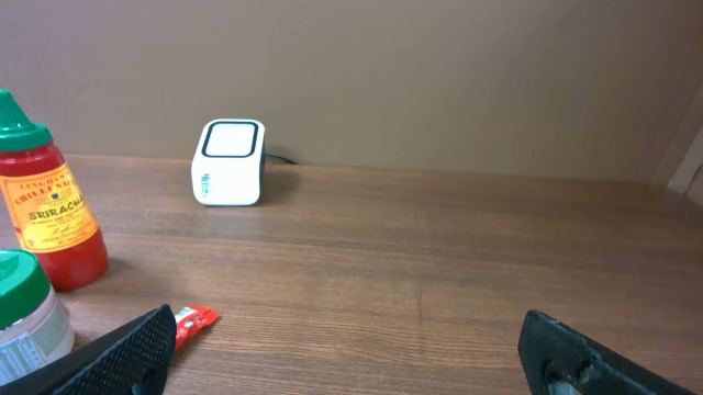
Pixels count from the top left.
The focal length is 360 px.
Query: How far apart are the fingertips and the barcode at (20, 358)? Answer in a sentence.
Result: The Euclidean distance from the gripper fingertips to the barcode at (20, 358) is 27.1 cm.
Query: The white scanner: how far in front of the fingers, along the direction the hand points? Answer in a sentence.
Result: Depth-wise, along the approach, the white scanner lies in front of the fingers by 38.0 cm.
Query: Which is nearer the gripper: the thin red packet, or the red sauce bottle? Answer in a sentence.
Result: When the thin red packet and the red sauce bottle are compared by distance to the fingertips, the closer is the thin red packet.
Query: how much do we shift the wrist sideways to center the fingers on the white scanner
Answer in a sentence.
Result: Taken left-right from the claw, the white scanner is located 16.3 cm left.
